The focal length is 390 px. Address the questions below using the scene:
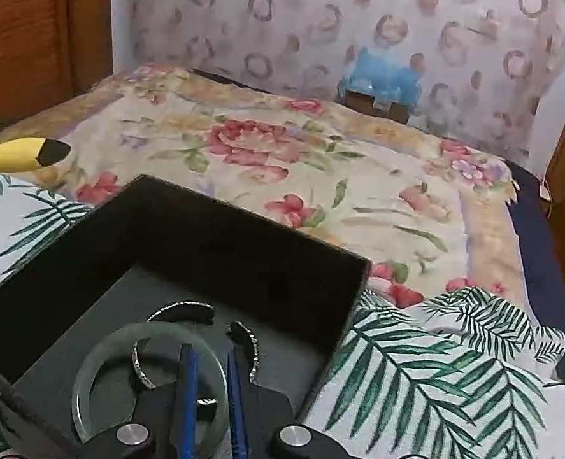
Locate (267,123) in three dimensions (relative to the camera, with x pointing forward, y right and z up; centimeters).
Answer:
(112.0, -3.8, 30.8)

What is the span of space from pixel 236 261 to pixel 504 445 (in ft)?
0.59

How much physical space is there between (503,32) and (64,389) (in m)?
2.03

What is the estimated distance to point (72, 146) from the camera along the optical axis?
0.82 meters

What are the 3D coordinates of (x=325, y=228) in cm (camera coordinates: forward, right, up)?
(75.9, 8.4, 0.3)

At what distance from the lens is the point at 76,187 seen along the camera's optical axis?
0.73 m

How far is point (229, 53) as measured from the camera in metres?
1.92

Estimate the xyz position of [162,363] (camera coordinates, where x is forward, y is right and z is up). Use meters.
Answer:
(0.166, -0.054, -0.062)

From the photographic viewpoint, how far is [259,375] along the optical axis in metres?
0.18

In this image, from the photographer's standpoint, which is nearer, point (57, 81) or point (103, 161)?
point (103, 161)

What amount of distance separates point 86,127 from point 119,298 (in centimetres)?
86.0

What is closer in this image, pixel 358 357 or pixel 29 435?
pixel 29 435

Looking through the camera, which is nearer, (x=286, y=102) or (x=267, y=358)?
(x=267, y=358)

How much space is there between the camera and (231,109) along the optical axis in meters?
1.18

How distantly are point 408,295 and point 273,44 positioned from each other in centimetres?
162.1

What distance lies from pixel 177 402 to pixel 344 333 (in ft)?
0.24

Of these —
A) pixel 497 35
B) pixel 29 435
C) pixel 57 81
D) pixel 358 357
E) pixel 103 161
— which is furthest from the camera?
pixel 497 35

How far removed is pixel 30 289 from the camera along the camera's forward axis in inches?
5.70

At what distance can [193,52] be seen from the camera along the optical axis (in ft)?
6.43

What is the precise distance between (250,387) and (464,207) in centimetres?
97.7

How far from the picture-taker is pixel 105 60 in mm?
1985

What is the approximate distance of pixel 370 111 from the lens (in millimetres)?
1669

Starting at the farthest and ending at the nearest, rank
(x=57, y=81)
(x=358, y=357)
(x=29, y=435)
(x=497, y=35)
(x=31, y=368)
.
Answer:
(x=497, y=35) → (x=57, y=81) → (x=358, y=357) → (x=31, y=368) → (x=29, y=435)
